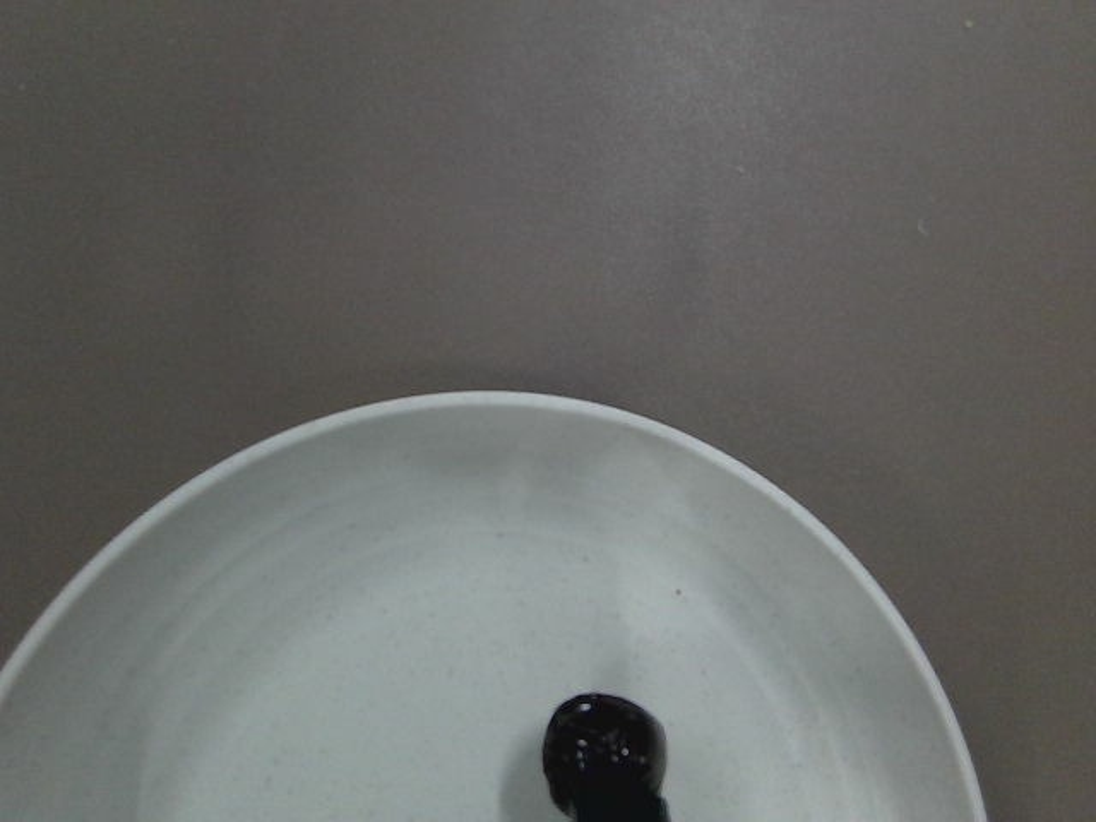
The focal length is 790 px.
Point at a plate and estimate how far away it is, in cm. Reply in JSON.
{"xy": [345, 629], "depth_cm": 17.0}
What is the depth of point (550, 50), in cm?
21.0
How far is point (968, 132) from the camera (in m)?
0.22
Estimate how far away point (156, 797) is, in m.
0.16
